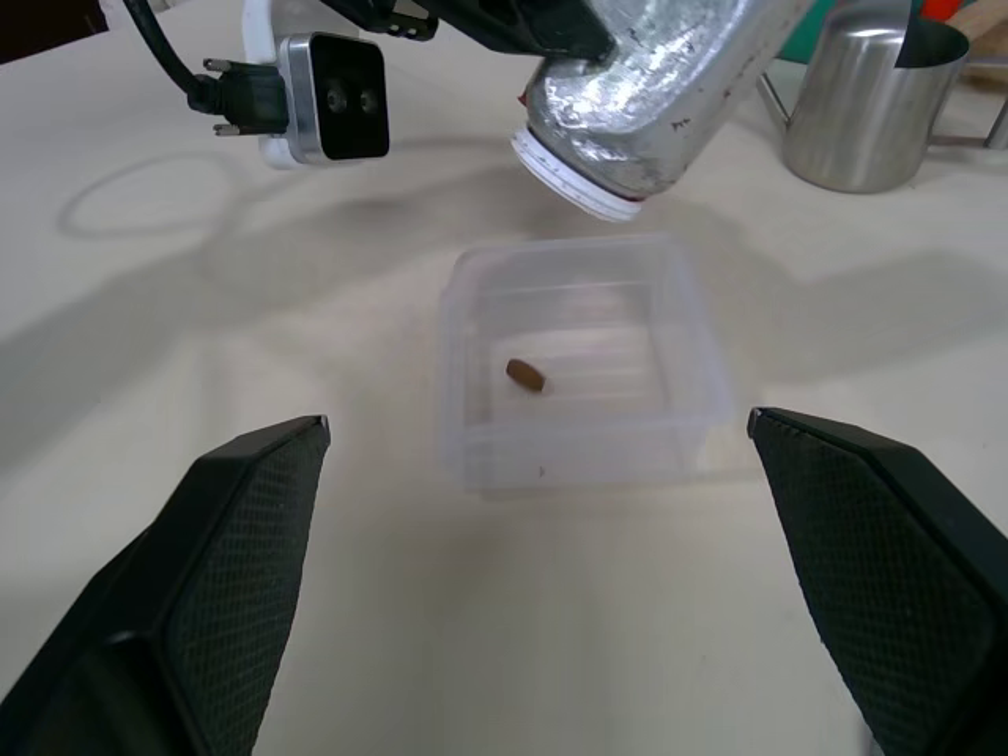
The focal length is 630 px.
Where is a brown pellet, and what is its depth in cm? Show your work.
Position in the image: (523, 372)
Edge pixels: (508, 365), (544, 387)
Size in the image = sqrt((544 - 508)^2 + (387 - 365)^2) = 42 px
Physical size: about 2.0 cm
Depth = focal length * physical size / size in the image = 630 * 2.0 / 42 = 30.0 cm
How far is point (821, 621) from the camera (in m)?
0.08
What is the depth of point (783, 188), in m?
0.39
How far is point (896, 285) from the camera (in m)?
0.33
